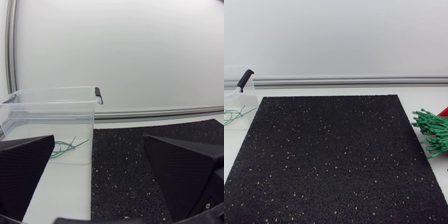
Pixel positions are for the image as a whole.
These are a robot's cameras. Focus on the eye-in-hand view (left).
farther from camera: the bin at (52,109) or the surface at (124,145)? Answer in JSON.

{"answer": "surface at (124,145)"}

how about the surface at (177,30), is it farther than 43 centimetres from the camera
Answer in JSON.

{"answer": true}

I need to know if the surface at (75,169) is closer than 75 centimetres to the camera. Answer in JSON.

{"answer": true}

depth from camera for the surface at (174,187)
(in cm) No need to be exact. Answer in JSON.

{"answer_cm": 7}

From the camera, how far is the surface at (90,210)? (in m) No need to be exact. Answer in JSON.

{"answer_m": 0.21}

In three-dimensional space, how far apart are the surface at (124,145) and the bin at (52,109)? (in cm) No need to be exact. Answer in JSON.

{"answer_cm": 24}

